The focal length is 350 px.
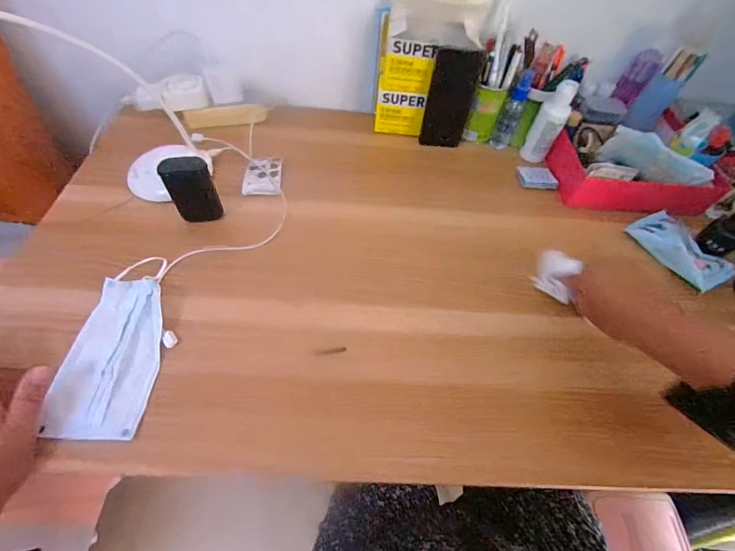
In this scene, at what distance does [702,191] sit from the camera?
516 millimetres

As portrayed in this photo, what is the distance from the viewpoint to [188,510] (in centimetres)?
94.6

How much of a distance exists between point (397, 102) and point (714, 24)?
0.567 meters

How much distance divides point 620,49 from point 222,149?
0.650 meters

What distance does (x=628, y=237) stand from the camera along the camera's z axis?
513 millimetres

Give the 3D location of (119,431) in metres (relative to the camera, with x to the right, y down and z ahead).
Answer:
(-0.232, 0.146, 0.328)

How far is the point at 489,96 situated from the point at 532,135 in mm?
97

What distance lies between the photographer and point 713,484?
0.328 metres

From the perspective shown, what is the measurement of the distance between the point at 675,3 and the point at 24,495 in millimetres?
1311

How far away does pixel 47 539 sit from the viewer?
0.647 m

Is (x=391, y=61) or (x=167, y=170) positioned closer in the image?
(x=167, y=170)

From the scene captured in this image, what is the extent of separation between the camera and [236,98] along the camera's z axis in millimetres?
586

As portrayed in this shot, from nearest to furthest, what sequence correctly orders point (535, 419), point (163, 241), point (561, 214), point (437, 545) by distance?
1. point (437, 545)
2. point (535, 419)
3. point (163, 241)
4. point (561, 214)

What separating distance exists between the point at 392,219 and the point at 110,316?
39.7 centimetres

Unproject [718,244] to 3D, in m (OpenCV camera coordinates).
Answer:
(0.484, -0.043, 0.483)

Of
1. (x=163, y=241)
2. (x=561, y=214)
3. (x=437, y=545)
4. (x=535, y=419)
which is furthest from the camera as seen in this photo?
(x=561, y=214)

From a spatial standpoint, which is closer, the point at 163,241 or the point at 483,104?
the point at 163,241

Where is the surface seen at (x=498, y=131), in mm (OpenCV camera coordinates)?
(224, -248, 600)

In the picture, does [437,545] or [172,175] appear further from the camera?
[172,175]

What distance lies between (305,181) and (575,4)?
567mm

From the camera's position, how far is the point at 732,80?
594 mm

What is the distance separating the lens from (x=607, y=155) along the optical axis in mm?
526

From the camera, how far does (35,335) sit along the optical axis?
0.389m
